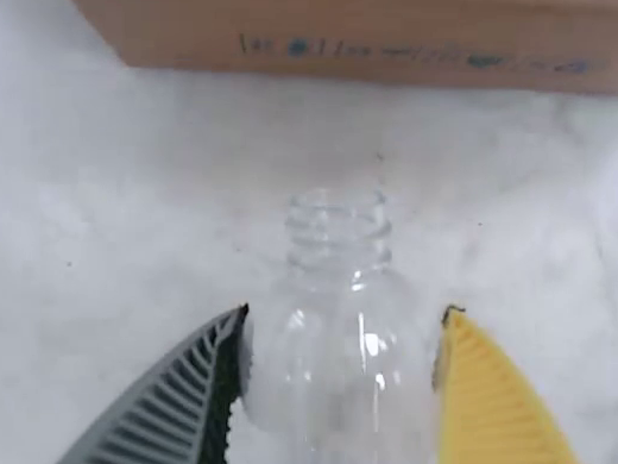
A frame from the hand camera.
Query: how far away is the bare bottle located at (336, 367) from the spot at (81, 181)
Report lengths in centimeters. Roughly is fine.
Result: Around 9 cm, point to point.
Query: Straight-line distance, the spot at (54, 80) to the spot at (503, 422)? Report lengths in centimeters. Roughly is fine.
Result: Estimated: 15 cm.
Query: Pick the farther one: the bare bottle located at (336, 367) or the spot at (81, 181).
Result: The spot at (81, 181) is deeper.
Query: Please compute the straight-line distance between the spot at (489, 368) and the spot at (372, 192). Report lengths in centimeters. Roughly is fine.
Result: Straight line: 7 cm.
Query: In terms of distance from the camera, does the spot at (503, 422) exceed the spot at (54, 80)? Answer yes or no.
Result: no
